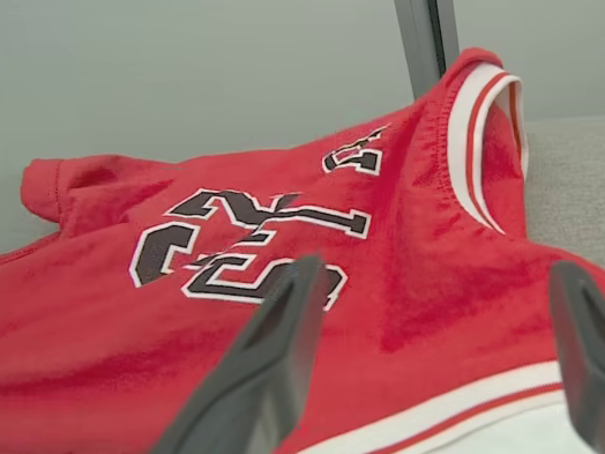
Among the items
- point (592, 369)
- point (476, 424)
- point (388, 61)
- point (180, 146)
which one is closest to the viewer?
point (592, 369)

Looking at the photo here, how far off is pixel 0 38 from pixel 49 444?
71.6 cm

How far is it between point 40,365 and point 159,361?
0.05 m

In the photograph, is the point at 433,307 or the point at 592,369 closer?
the point at 592,369

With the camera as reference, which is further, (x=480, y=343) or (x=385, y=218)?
(x=385, y=218)

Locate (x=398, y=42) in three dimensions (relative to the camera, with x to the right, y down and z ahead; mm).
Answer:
(109, -212, 646)

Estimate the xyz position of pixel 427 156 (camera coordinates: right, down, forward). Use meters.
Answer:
(0.057, -0.033, 0.255)

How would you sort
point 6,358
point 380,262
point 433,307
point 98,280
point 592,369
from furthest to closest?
point 98,280
point 6,358
point 380,262
point 433,307
point 592,369

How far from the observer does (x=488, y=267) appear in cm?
21.7

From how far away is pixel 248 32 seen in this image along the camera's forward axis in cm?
70.1

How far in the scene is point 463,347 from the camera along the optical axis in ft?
0.68

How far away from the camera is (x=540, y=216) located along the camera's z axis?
0.28 meters

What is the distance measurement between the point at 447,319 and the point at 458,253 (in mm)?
28

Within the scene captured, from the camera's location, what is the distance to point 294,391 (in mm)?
88

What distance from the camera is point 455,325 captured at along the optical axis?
22.0cm

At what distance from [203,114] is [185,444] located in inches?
29.52

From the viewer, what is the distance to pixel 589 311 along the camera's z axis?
3.34 inches

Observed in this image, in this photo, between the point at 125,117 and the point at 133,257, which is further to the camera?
the point at 125,117

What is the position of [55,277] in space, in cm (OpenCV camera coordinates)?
(-12.5, 2.7, 33.0)

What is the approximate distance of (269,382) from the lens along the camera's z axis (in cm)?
8.2

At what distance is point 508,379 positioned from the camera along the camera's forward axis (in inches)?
7.31

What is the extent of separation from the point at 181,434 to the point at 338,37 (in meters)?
0.64
